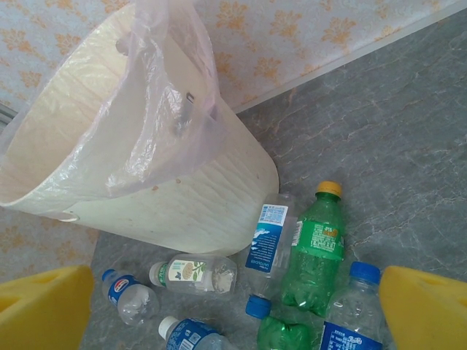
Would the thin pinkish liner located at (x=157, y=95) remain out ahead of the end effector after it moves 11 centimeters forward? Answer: yes
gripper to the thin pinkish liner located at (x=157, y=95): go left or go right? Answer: left
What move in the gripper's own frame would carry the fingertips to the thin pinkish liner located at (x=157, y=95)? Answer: 6.6 centimeters left, 2.7 centimeters up and 17.0 centimeters forward
